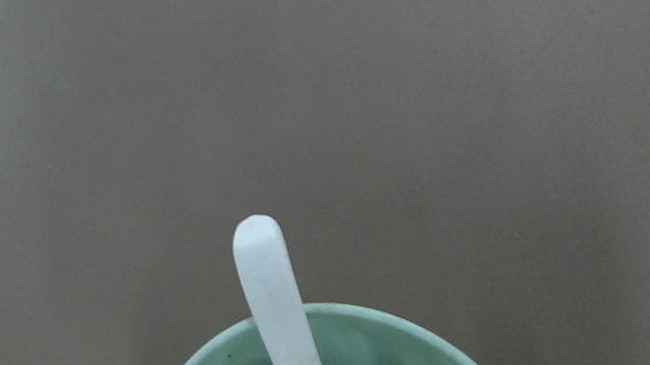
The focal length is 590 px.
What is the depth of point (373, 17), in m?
0.26
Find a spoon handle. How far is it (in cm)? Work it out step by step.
Position in the image: (259, 249)
Edges: (253, 315), (301, 300)
Apparent size = √((301 - 253)² + (315 - 300)²) = 50 px
Physical size ≈ 1.6 cm
Distance from the camera = focal length · physical size / apparent size = 590 · 1.6 / 50 = 18.9 cm
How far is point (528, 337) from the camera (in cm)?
22.2
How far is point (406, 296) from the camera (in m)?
0.24
